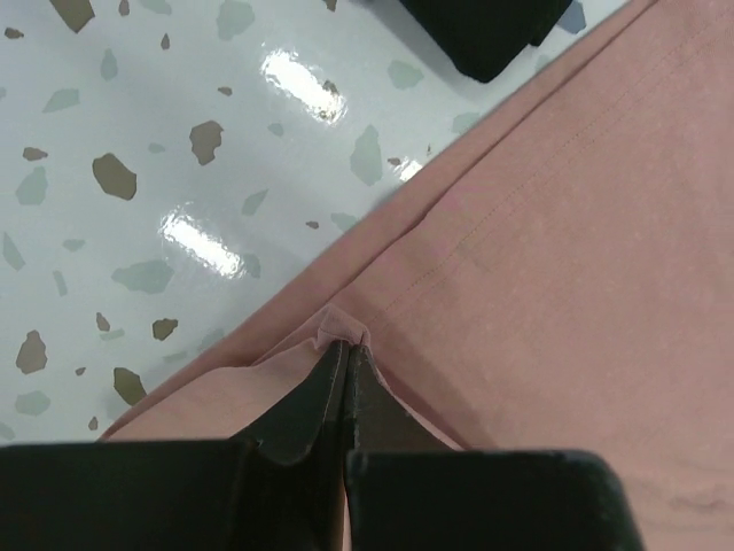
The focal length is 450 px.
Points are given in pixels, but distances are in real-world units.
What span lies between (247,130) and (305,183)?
30 millimetres

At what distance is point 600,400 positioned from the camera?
0.214 m

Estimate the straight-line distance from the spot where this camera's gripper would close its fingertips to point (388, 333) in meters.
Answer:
0.050

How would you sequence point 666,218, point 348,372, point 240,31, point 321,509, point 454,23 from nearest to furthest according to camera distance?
point 321,509 < point 348,372 < point 454,23 < point 240,31 < point 666,218

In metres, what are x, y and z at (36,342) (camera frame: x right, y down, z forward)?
(-0.146, 0.027, 0.190)

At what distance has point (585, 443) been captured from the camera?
0.219 m

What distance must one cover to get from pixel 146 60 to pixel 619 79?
0.184m

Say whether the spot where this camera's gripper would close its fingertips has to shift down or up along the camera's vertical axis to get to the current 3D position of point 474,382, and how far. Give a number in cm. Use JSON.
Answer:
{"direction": "down", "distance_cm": 2.4}

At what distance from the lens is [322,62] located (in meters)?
0.169

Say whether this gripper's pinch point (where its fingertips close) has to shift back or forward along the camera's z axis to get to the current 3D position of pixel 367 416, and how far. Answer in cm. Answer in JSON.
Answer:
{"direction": "back", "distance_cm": 6.2}

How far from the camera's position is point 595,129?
182mm

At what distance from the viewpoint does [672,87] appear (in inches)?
7.07

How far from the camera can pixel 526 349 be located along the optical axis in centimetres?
20.5

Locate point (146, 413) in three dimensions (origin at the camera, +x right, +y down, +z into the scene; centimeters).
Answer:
(-10.0, 5.9, 19.4)

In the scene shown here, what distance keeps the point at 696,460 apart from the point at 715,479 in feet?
0.055

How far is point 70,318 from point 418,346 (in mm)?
150

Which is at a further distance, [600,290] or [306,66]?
[600,290]

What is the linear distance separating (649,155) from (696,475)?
0.168 meters

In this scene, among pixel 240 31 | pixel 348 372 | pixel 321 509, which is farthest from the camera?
pixel 240 31

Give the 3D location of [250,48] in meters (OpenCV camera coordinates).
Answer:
(-0.047, -0.087, 0.167)

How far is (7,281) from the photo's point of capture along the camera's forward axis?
183 millimetres

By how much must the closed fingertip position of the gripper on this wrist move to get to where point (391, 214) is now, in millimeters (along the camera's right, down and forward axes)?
(15, -51, 38)

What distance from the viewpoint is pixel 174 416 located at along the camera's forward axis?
0.621ft

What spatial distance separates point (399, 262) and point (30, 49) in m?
0.159

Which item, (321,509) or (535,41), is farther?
(535,41)

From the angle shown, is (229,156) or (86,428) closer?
(229,156)

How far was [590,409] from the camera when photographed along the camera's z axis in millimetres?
215
